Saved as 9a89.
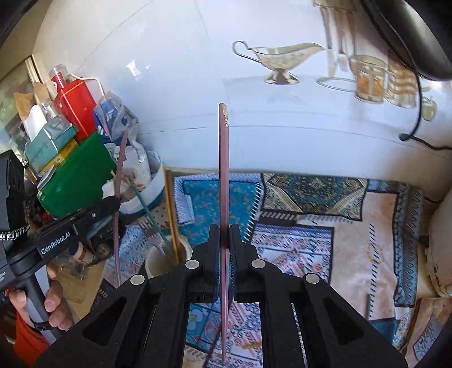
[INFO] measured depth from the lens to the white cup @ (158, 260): 285 mm
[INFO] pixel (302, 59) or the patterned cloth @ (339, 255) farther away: the patterned cloth @ (339, 255)
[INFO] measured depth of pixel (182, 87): 291 mm
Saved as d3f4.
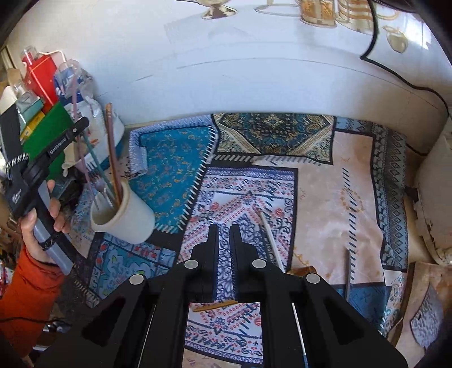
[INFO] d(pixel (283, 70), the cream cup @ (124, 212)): 329 mm
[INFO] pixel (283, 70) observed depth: 223 mm
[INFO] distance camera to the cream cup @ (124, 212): 222 mm
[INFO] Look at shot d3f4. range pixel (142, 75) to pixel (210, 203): 308 mm
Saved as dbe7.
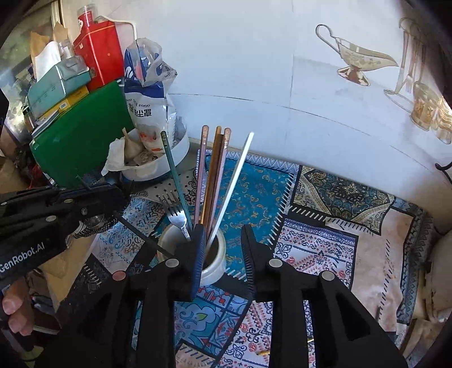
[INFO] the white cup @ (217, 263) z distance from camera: 199 mm
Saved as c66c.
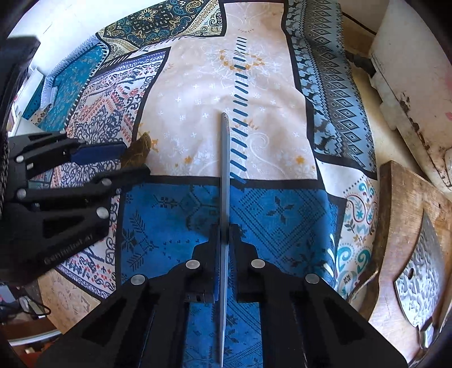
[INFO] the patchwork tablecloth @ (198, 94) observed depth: 157 mm
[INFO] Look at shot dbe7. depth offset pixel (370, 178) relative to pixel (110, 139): -132 mm
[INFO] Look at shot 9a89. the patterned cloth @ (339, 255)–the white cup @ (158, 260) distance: 344 mm
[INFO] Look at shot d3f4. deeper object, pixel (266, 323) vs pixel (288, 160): pixel (288, 160)
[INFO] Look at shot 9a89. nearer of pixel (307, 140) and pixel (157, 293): pixel (157, 293)
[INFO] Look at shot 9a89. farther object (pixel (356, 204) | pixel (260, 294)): pixel (356, 204)
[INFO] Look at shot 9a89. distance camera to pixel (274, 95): 244 mm
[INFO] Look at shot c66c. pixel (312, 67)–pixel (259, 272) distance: 221 mm
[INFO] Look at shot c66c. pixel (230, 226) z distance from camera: 116 mm
